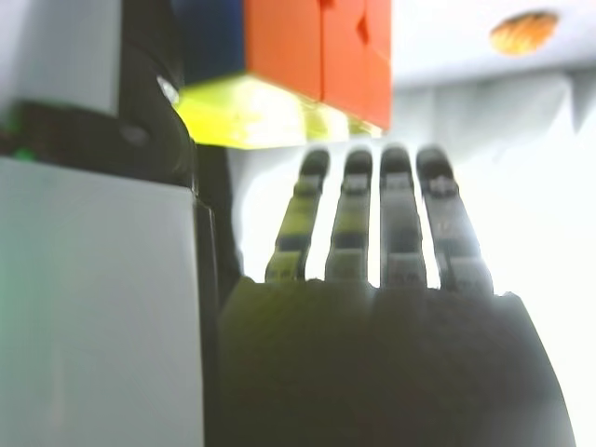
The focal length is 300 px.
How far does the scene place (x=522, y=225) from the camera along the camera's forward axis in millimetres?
306

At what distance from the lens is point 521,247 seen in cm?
30.8

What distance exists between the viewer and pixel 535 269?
30.2 centimetres

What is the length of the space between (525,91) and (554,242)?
158 millimetres

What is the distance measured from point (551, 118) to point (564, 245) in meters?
0.128

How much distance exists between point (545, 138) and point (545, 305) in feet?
0.570

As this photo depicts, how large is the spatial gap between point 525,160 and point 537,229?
0.073 meters

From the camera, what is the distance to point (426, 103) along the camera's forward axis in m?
0.346

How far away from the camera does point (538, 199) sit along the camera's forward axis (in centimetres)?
29.7

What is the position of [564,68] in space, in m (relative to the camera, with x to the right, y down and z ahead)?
(0.241, -0.153, 0.270)

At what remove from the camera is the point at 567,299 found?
28.8 centimetres

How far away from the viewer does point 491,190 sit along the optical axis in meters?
0.318

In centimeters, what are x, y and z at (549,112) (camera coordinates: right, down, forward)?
(23.4, -11.5, 28.3)

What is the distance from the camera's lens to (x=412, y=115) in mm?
356

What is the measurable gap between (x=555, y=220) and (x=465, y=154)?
0.114 m

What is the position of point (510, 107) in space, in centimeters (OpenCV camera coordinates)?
(20.4, -12.5, 30.0)

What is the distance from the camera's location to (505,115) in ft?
0.996

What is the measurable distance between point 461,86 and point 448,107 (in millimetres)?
26
